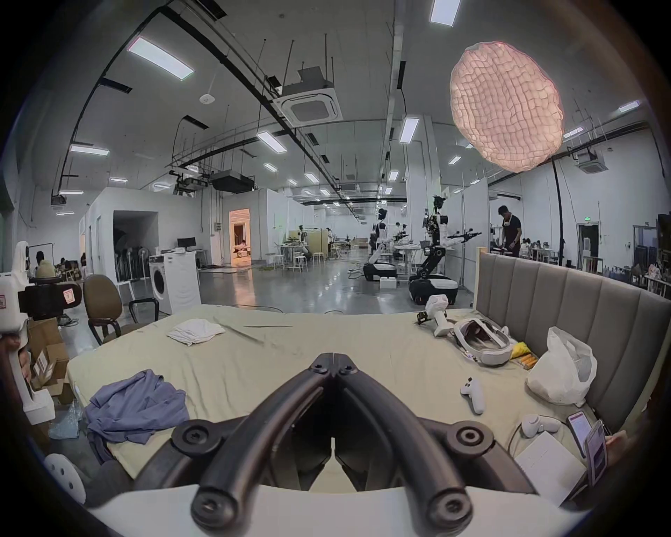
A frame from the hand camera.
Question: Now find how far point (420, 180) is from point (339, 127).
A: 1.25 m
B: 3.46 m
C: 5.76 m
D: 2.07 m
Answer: B

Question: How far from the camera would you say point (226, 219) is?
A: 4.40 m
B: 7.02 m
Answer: B

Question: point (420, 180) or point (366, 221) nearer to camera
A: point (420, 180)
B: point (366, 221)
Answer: A

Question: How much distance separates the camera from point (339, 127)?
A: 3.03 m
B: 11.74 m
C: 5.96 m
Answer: C

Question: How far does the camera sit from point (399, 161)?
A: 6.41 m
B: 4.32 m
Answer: A

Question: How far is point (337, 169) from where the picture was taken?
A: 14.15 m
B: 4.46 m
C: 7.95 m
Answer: C

